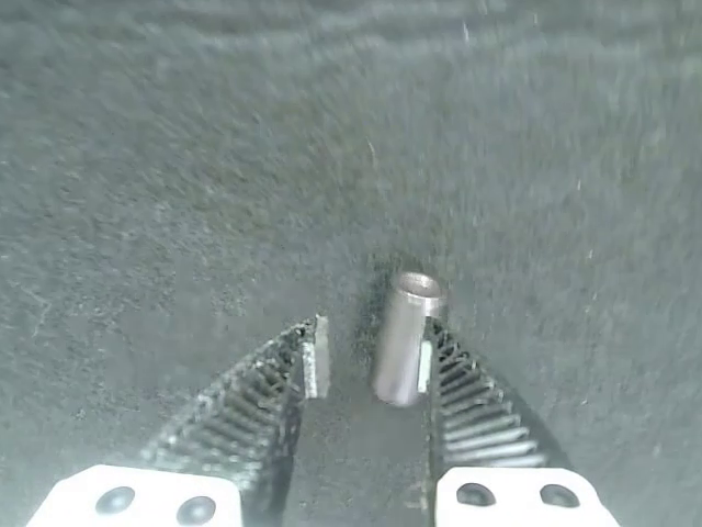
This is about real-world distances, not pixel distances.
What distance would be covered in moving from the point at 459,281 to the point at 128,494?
10.4 cm

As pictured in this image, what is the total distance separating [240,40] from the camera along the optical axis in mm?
129

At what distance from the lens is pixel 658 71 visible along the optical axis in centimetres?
12.6

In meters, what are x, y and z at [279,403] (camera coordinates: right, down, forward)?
(-0.013, 0.029, 0.100)

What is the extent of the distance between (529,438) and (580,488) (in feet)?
0.045

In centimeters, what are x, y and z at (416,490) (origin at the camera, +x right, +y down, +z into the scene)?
(2.6, 8.5, 18.2)

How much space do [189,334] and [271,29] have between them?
0.315ft

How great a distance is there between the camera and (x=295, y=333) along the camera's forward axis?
0.406ft

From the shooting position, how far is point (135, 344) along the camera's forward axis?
0.165 meters

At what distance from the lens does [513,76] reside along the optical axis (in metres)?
0.128

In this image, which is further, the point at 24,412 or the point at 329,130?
the point at 24,412

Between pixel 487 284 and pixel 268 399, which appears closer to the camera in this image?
pixel 268 399

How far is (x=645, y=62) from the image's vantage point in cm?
12.5

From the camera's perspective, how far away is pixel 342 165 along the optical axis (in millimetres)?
139

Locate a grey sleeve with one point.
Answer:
(404, 335)

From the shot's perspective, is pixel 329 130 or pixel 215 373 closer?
pixel 329 130

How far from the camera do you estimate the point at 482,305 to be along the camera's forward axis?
15.3 centimetres

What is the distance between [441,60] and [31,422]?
184 millimetres
